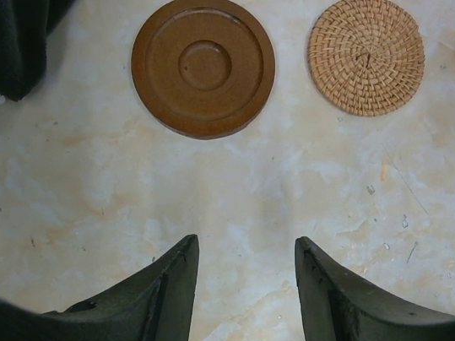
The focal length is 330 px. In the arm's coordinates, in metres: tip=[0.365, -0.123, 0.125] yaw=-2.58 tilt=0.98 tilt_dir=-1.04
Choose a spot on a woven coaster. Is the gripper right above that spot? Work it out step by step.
Woven coaster: pixel (365, 46)
Where the gripper would land: (241, 242)
Gap right in the image ≈ 0.099 m
Gap up in the image ≈ 0.157 m
Image right, in the arm's axes = (cos(yaw), sin(yaw)) = (cos(-2.58), sin(-2.58)) = (-0.846, -0.533)
Image up, in the arm's axes = (-sin(yaw), cos(yaw)) = (0.533, -0.846)
Move = gap right × image right + gap up × image up = 0.099 × (-0.846, -0.533) + 0.157 × (0.533, -0.846) = (0.000, -0.186) m
New position = tip + move = (0.365, -0.123) + (0.000, -0.186) = (0.365, -0.309) m
Distance to move = √(0.000² + (-0.186)²) = 0.186 m
Lined up (within 0.02 m)? 0.186 ≥ 0.02, so no
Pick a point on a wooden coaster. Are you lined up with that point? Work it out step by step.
Wooden coaster: pixel (203, 55)
Where the gripper would land: (241, 242)
Gap right in the image ≈ -0.030 m
Gap up in the image ≈ 0.144 m
Image right, in the arm's axes = (cos(yaw), sin(yaw)) = (cos(-2.58), sin(-2.58)) = (-0.846, -0.533)
Image up, in the arm's axes = (-sin(yaw), cos(yaw)) = (0.533, -0.846)
Move = gap right × image right + gap up × image up = -0.030 × (-0.846, -0.533) + 0.144 × (0.533, -0.846) = (0.102, -0.106) m
New position = tip + move = (0.365, -0.123) + (0.102, -0.106) = (0.467, -0.229) m
Distance to move = √(0.102² + (-0.106)²) = 0.147 m
Lined up (within 0.02 m)? 0.147 ≥ 0.02, so no
